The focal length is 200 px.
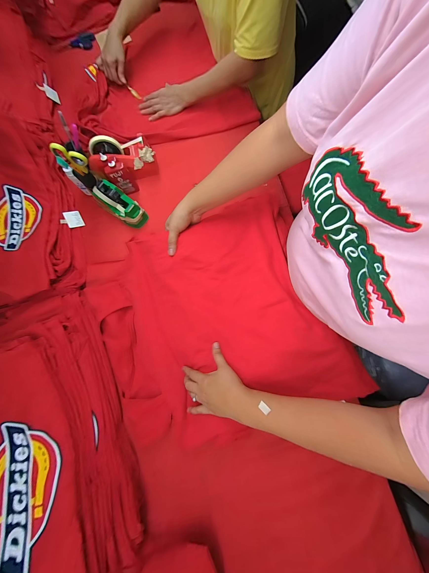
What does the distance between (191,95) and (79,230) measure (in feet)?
1.845

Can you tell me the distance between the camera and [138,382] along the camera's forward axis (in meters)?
0.509

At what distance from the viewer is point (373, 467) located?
258 millimetres

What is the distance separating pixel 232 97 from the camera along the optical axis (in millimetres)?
645

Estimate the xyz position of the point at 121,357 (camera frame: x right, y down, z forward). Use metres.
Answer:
(-0.248, 0.188, 0.521)

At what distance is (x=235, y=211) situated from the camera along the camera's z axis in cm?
52.7

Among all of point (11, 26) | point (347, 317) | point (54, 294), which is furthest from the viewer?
point (11, 26)

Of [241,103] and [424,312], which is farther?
[241,103]

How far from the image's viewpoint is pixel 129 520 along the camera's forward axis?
40.8 cm

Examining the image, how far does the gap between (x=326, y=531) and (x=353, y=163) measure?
704 millimetres

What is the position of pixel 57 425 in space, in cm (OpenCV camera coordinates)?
(-32.8, 29.1, 41.2)

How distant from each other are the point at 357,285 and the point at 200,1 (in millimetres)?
911

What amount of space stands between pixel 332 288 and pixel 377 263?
7.6cm

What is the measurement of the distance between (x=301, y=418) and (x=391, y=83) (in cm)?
40.4

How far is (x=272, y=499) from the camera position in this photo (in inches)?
17.91

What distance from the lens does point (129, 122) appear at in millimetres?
678

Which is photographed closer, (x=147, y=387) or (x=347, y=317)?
(x=347, y=317)

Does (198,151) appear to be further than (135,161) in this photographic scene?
Yes

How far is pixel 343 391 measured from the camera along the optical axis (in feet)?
1.376

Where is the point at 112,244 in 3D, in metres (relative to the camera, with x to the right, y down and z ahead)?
(-0.315, -0.131, 0.609)

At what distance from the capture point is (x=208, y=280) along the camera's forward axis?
0.489 meters

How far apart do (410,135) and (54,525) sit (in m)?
0.704

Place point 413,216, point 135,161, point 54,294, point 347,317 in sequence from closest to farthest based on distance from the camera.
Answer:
point 413,216, point 347,317, point 54,294, point 135,161
